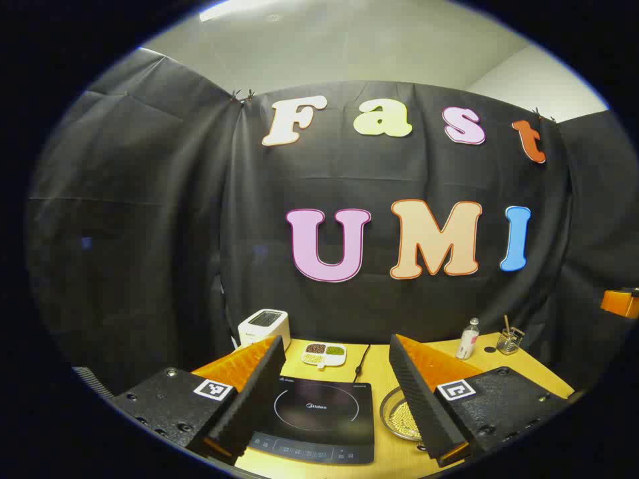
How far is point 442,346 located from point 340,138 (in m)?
1.01

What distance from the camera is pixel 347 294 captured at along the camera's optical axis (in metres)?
0.74

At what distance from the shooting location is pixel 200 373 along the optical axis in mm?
79

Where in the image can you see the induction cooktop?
[317, 419]

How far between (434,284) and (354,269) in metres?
0.30

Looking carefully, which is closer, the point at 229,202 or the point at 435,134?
the point at 435,134

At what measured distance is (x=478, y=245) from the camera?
614mm

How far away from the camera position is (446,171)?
63.2cm

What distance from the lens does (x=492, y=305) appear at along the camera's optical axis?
611 mm

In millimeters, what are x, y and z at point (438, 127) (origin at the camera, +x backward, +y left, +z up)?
(-631, -457, 511)

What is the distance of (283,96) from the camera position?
83.2cm

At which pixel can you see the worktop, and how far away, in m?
[380, 372], 0.533 m

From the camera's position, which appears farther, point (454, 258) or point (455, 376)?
point (454, 258)

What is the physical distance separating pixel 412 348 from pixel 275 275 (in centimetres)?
73.5

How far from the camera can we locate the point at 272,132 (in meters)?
0.83

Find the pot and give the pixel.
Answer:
[401, 415]

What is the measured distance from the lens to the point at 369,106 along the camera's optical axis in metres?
0.70

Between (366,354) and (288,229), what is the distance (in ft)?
1.99

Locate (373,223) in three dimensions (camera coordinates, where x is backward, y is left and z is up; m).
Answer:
(-0.708, -0.185, 0.064)
